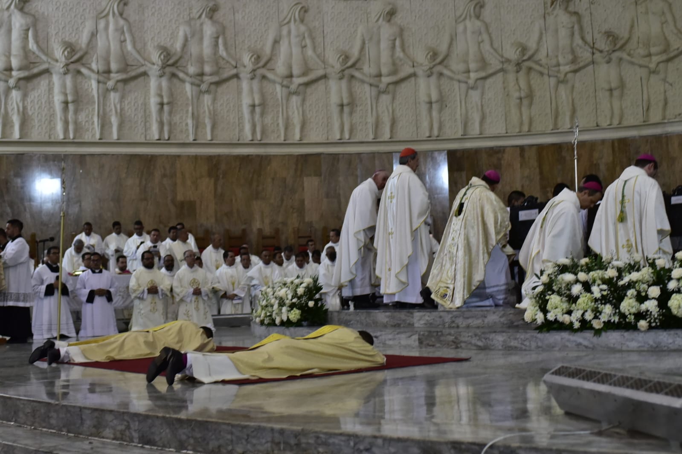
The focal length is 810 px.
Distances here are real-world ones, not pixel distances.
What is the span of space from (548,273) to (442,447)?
408 cm

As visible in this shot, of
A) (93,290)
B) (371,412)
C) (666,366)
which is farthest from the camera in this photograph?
(93,290)

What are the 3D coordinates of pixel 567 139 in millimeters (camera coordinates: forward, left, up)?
(17797, -4988, 1927)

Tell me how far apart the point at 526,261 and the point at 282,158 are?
1026 cm

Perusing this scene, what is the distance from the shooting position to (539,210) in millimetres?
9828

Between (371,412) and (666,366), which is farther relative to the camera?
(666,366)

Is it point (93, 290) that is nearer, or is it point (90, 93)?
point (93, 290)

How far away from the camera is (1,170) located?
17062mm

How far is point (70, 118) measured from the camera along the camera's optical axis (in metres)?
17.4

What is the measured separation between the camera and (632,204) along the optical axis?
330 inches

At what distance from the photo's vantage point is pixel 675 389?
3.23 metres

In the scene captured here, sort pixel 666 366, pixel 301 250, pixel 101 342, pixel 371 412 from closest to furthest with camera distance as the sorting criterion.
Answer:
pixel 371 412
pixel 666 366
pixel 101 342
pixel 301 250

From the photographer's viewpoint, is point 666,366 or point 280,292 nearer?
point 666,366

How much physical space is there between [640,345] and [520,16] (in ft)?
42.4

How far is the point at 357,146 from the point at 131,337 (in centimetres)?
1094

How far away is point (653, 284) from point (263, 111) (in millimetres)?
12577

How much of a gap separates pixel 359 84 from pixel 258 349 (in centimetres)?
1291

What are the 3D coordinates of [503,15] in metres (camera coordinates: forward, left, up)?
(18.44, -3.70, 4.81)

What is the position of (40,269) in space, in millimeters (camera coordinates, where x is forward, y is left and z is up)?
(12312, 4573, -652)

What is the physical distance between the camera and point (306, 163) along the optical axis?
1831cm

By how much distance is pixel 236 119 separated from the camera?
59.7 ft

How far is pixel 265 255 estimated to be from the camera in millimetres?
14797

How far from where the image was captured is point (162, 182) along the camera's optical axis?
1783cm
